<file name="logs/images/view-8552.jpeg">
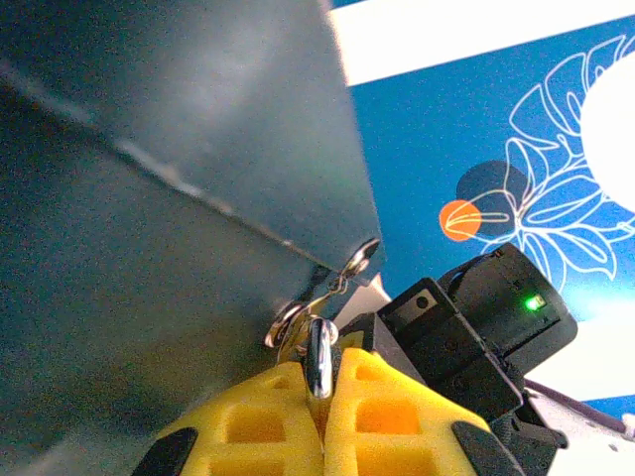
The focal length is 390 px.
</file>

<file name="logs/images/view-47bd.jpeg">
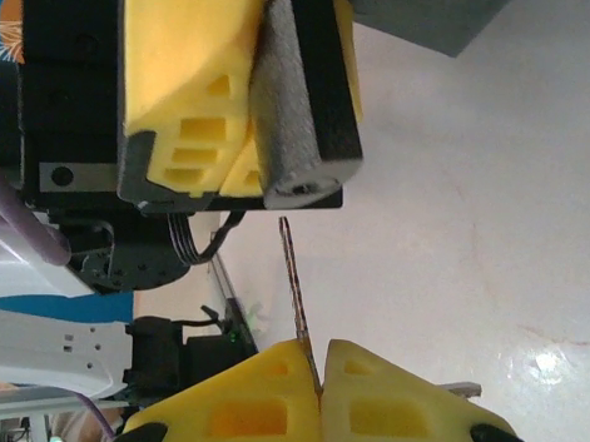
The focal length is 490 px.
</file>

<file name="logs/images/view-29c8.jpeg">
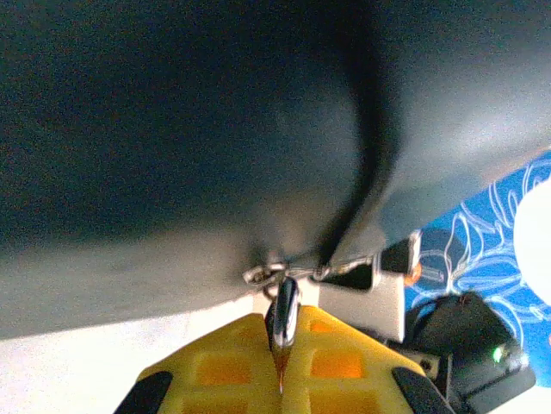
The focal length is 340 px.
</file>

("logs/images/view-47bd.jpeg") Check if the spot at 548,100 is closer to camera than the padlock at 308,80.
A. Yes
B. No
B

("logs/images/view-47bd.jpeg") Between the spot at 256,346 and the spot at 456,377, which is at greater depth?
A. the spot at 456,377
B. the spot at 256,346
B

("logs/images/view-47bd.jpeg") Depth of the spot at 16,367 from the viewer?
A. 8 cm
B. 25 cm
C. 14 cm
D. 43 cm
D

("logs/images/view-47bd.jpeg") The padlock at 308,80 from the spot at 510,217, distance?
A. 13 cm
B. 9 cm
A

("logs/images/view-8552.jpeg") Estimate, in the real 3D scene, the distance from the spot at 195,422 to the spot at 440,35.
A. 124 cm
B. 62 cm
B

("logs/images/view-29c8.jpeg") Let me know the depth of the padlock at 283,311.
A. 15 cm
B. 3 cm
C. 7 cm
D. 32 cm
C

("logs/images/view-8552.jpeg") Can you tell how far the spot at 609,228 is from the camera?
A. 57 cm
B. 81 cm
A

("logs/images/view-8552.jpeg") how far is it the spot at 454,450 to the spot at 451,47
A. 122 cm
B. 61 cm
B

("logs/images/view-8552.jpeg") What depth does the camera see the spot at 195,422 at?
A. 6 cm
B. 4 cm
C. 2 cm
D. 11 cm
A

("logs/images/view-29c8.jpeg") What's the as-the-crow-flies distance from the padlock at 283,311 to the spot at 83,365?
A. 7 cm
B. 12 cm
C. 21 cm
B

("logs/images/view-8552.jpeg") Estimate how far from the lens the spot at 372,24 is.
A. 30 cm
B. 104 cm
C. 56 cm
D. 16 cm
C

